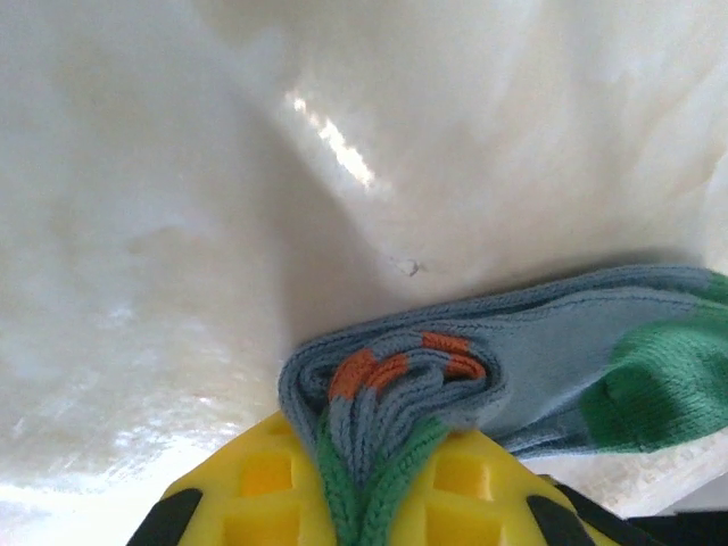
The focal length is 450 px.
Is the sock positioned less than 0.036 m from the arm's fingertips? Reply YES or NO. NO
